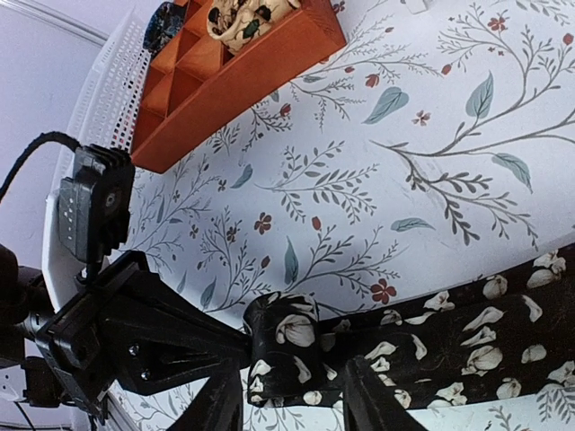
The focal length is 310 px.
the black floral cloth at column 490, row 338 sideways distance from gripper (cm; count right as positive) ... +9
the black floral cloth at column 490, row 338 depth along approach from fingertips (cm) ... 1
